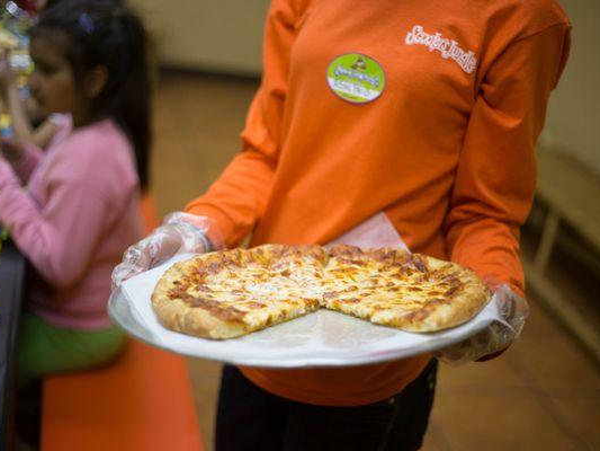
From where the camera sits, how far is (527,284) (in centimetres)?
341

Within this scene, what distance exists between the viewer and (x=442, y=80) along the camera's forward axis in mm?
1156

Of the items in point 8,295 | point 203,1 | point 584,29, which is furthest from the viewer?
point 203,1

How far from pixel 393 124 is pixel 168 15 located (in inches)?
183

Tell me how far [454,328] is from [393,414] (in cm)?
33

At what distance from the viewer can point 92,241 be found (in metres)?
1.80

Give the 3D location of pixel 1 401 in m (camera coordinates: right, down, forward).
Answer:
(-0.46, 0.27, 1.16)

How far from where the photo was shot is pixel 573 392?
9.10 ft

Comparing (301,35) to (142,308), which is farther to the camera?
(301,35)

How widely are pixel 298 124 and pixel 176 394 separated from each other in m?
0.87

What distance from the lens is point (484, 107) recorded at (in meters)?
1.16

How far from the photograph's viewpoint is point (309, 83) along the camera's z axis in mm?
1238

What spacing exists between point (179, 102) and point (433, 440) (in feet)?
11.3

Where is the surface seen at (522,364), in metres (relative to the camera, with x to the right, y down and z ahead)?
(0.87, 0.54, 2.90)

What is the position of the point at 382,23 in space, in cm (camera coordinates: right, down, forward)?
(13, -33, 121)

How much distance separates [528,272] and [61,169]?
2.31 m

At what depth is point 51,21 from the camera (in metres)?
1.85

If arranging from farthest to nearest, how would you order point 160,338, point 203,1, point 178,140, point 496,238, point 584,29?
point 203,1 → point 178,140 → point 584,29 → point 496,238 → point 160,338

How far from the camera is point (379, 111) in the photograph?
1.19 metres

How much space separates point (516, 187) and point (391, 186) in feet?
0.66

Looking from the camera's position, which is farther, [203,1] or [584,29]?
[203,1]

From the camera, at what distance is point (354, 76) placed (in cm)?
119
